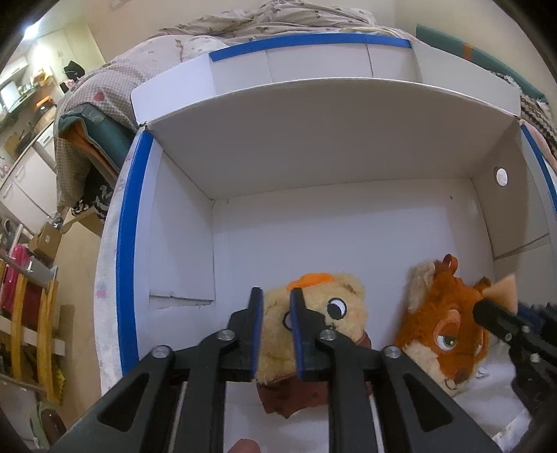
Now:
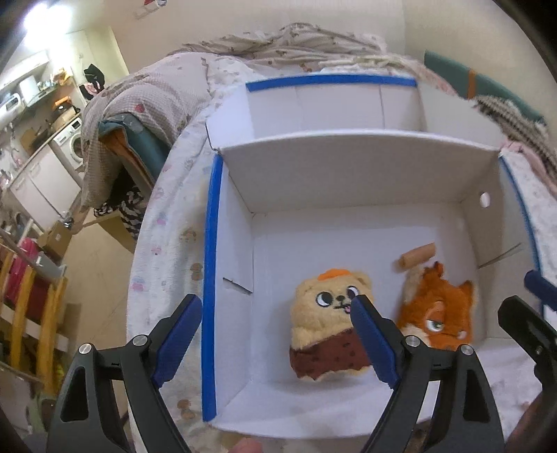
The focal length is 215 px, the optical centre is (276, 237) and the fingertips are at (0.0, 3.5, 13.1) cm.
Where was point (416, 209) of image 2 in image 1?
[419, 186]
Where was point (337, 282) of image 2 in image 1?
[314, 294]
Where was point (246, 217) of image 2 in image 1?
[198, 206]
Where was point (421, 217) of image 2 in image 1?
[426, 196]
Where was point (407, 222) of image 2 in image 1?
[409, 202]
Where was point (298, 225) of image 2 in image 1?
[268, 211]
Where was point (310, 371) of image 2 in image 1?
[278, 409]
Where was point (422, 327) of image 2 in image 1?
[431, 345]
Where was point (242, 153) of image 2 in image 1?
[174, 124]
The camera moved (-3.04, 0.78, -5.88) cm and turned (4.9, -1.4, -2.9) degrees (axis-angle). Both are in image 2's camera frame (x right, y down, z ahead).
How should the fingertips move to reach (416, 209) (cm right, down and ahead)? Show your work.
Match in image 1: (419, 186)
Lens distortion: too large to triangulate
Depth by eye ≈ 25.2 cm
Right of the camera ≈ 19.5 cm
Down from the camera ≈ -3.9 cm
Offset = (right, down, depth) - fingertips = (19.5, -3.9, 25.2) - (0.0, 3.5, 13.1) = (19.5, -7.4, 12.1) cm
Between the fingers? no
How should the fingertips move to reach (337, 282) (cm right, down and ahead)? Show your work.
Match in image 1: (314, 294)
Lens distortion: small
Without the rotation = (314, 294) rotated by (-4.9, 1.4, 2.9) degrees = (317, 317)
Shift in y = 317 - 282 = 35 px
Pixels from centre = 317 - 237 = 80 px
Depth = (focal length · move down - pixels from centre · move ahead) / shift = (215 · 0.78 - 80 · (-5.88)) / 35 = (167.7 - (-470.4)) / 35 = 638.1 / 35 = 18.2 cm
Right of the camera ≈ 5.4 cm
Down from the camera ≈ 4.0 cm
Offset = (right, down, depth) - fingertips = (5.4, 4.0, 18.2) - (0.0, 3.5, 13.1) = (5.4, 0.5, 5.1) cm
Between the fingers? no
